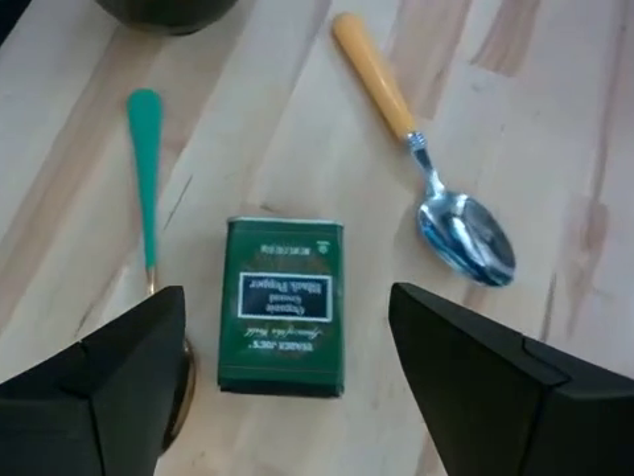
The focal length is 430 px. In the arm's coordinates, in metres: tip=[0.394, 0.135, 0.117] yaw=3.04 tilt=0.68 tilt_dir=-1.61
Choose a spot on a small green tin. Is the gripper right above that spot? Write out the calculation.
Small green tin: at (284, 307)
Going straight down, the gripper lands at: (288, 340)
Gap right in the image ≈ -0.002 m
Gap up in the image ≈ 0.015 m
Image right, in the arm's axes = (cos(yaw), sin(yaw)) = (cos(3.04), sin(3.04)) = (-0.995, 0.101)
Image up, in the arm's axes = (-sin(yaw), cos(yaw)) = (-0.101, -0.995)
Move = gap right · image right + gap up · image up = -0.002 · (-0.995, 0.101) + 0.015 · (-0.101, -0.995) = (0.000, -0.015) m
Target = tip + move = (0.394, 0.135) + (0.000, -0.015) = (0.394, 0.120) m
Distance to move = √(0.000² + (-0.015)²) = 0.015 m
Lined up (within 0.02 m)? 0.015 < 0.02, so yes
